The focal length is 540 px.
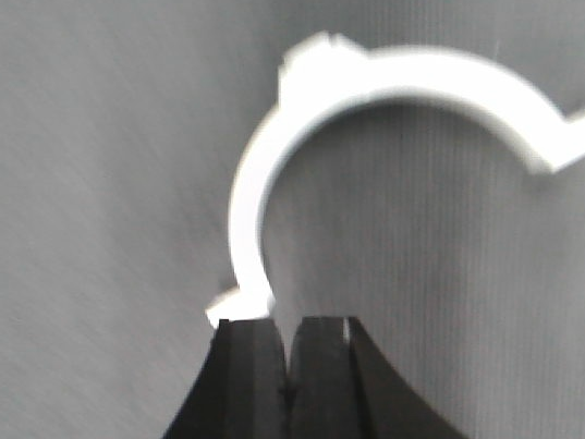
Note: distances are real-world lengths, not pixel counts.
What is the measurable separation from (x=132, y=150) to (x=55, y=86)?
0.037m

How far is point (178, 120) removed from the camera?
0.198 metres

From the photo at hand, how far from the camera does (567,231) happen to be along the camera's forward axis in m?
0.194

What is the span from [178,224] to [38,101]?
0.070 metres

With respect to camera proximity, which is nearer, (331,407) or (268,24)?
(331,407)

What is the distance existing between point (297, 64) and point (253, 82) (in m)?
0.019

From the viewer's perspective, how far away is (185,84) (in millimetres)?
196

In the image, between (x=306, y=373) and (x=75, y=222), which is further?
(x=75, y=222)

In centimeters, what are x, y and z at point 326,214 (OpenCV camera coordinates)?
(1.2, -0.2, 19.8)

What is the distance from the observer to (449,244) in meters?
0.199

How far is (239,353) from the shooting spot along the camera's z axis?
94 mm

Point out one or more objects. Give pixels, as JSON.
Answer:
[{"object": "blurred white half-ring", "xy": [374, 88]}]

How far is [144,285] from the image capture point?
0.204 metres

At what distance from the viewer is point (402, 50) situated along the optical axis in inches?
7.43

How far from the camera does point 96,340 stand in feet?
0.681

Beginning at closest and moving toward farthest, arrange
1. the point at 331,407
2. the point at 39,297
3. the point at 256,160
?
the point at 331,407 < the point at 256,160 < the point at 39,297

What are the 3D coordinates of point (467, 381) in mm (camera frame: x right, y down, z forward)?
(65, 60, 203)

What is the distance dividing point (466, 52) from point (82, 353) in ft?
0.589
